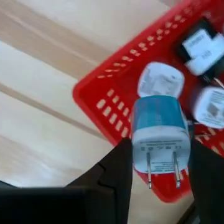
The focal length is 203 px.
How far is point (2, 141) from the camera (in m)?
0.202
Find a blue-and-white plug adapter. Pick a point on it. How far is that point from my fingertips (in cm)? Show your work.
Where the fingertips would meet: at (161, 147), depth ~ 10.9 cm
Blue-and-white plug adapter: at (156, 121), depth ~ 9.9 cm
Ahead = object depth - fingertip depth = 9.9 - 10.9 = -1.0 cm
Right of the fingertips ~ -0.3 cm
Down from the fingertips ~ -1.4 cm
Total distance = sqrt(ahead**2 + right**2 + down**2) = sqrt((-1.0)**2 + (-0.3)**2 + (-1.4)**2) = 1.7 cm
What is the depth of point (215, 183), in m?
0.071
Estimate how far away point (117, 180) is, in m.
0.065
